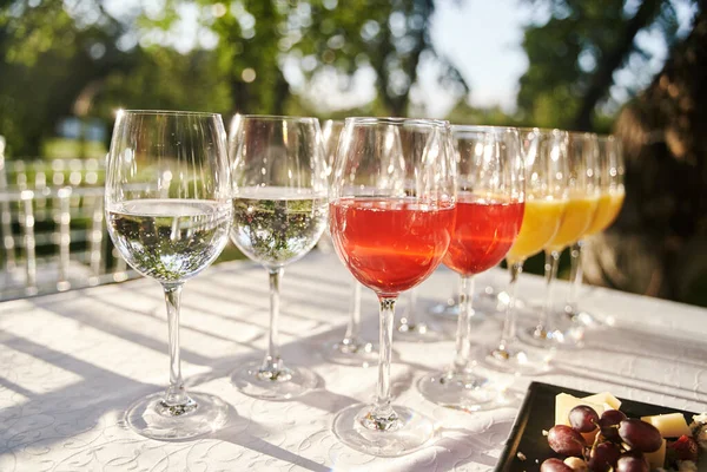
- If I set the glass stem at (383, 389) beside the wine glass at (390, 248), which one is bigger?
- The wine glass.
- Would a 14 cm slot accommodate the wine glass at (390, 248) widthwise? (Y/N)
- Y.
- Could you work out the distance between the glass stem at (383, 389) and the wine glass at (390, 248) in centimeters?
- 9.7 cm.
